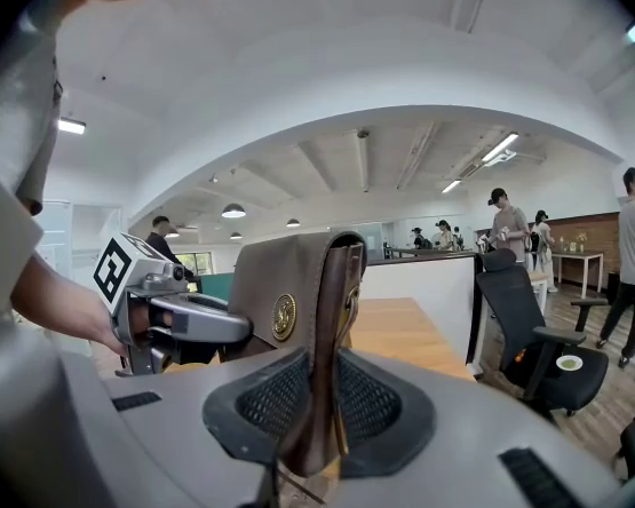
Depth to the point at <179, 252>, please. Around 574 cm
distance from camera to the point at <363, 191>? Around 630 cm
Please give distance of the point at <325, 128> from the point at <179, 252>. Around 702 cm
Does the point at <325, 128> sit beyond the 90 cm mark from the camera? Yep
